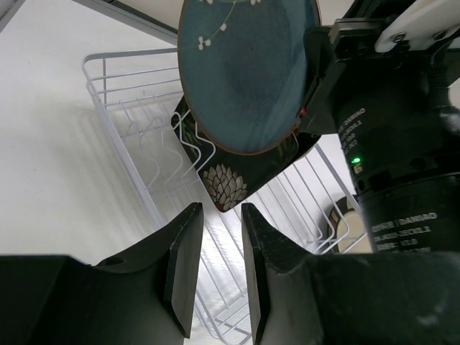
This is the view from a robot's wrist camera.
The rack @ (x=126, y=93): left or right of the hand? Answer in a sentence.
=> I'm going with left.
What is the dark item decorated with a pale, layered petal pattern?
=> It is a dark plate with a flower design.
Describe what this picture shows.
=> A robot's gripper points toward a white wire dish rack holding a dark floral plate, while another robot arm holds a blue-gray plate above it.
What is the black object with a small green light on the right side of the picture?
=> It is part of a robot arm with a gripper.
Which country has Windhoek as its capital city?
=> Namibia
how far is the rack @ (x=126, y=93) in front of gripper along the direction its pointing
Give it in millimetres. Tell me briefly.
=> 339 mm in the pointing direction.
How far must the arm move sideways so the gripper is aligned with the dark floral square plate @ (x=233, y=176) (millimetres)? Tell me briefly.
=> Roughly 9 mm right for the dark floral square plate @ (x=233, y=176).
